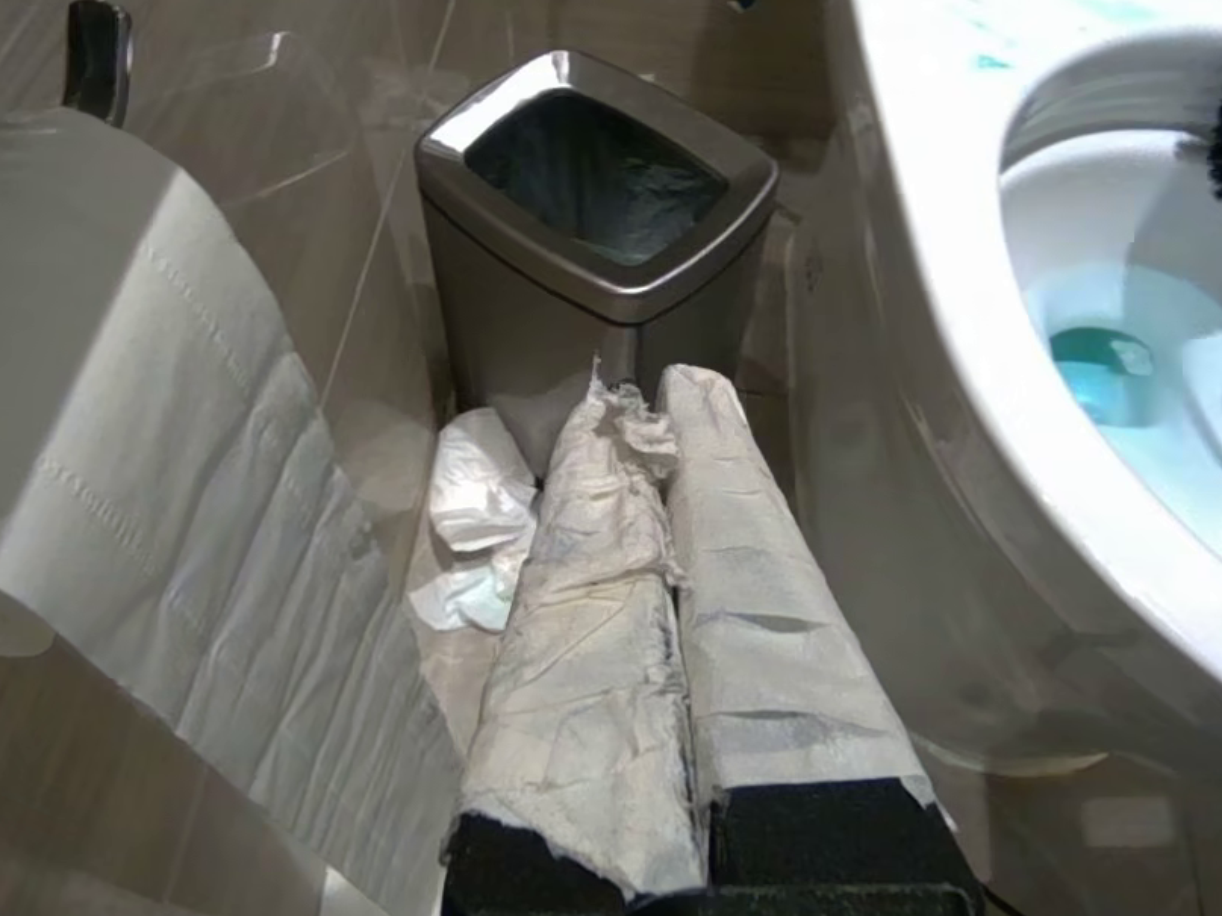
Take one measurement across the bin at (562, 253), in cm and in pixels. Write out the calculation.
Physical size ≈ 27.1 cm
Edges: (444, 317), (759, 149)
Size in the image = √((759 − 444)² + (317 − 149)²) = 357 px
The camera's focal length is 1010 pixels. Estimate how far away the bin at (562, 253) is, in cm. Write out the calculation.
Distance from the camera = focal length × physical size ÷ size in the image = 1010 × 27.1 ÷ 357 = 76.7 cm
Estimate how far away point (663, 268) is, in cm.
65.1
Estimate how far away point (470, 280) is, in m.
0.743
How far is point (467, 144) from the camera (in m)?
0.714
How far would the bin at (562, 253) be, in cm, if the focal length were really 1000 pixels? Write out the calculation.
Distance from the camera = focal length × physical size ÷ size in the image = 1000 × 27.1 ÷ 357 = 75.9 cm
